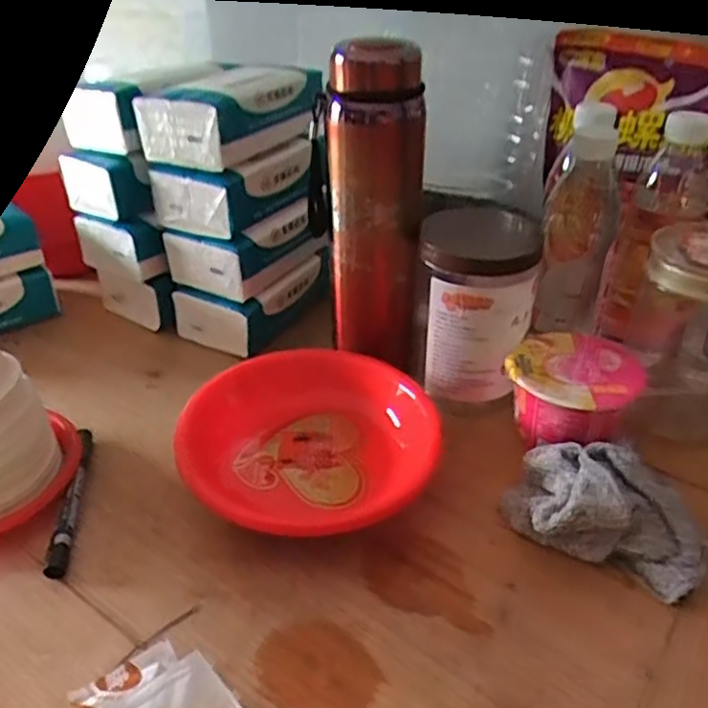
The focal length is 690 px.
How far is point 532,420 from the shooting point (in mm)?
528

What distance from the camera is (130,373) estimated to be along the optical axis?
651 mm

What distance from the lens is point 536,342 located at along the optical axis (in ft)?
1.839

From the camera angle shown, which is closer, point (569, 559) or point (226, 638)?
point (226, 638)

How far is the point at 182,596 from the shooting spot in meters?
0.446

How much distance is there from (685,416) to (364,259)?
0.976 feet

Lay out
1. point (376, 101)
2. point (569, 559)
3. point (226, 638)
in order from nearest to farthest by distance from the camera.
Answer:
1. point (226, 638)
2. point (569, 559)
3. point (376, 101)

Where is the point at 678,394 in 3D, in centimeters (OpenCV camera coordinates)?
(27.2, 3.4, 58.0)

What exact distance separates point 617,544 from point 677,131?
328 mm

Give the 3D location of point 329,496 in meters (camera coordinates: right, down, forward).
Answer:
(-0.018, 0.103, 0.504)

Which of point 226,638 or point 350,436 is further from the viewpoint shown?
point 350,436

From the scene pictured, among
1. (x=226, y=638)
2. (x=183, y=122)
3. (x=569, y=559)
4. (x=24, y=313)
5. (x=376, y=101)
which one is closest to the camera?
(x=226, y=638)

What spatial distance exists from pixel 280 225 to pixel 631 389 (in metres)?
0.330

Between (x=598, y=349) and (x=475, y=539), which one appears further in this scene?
(x=598, y=349)

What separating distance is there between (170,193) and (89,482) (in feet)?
0.839

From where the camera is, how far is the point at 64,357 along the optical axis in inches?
26.41

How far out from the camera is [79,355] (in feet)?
2.215

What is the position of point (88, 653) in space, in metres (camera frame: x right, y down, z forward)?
(-0.159, 0.179, 0.414)

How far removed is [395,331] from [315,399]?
0.306 ft

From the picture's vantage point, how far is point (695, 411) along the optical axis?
1.888 feet

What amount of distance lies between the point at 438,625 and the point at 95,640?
21.0cm

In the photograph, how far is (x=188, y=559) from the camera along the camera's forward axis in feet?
1.545

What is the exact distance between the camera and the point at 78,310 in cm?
73.1
